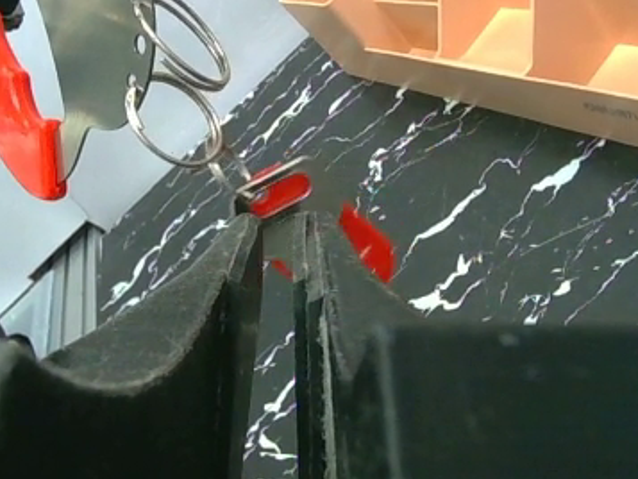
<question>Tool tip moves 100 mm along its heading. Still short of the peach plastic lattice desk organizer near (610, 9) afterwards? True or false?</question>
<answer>true</answer>
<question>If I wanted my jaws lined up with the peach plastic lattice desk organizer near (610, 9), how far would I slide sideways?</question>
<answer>right: 17.1 cm</answer>
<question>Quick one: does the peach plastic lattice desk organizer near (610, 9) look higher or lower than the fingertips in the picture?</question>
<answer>higher</answer>
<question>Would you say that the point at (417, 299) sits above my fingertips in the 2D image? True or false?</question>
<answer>false</answer>
